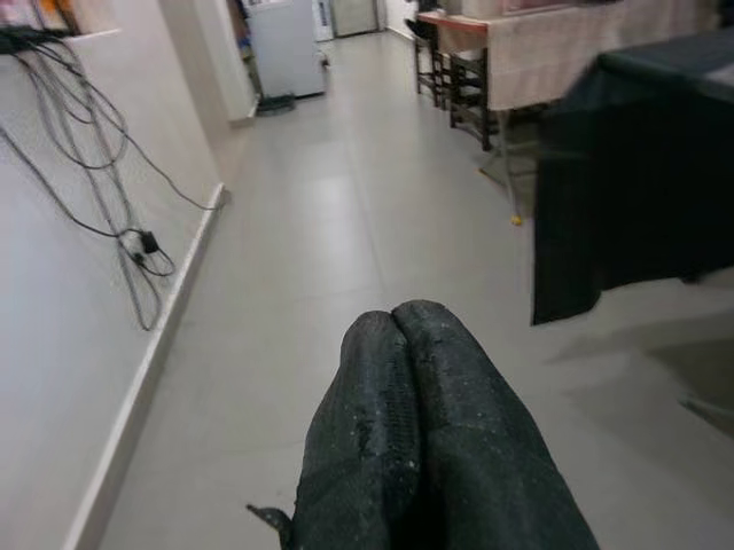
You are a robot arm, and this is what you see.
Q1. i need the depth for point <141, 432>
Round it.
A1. 42 in.

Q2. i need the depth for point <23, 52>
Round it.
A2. 35 in.

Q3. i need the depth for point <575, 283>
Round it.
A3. 36 in.

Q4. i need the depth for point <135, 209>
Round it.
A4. 49 in.

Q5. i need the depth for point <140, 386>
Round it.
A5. 44 in.

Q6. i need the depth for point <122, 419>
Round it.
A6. 40 in.

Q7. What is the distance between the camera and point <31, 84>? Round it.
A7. 35 in.

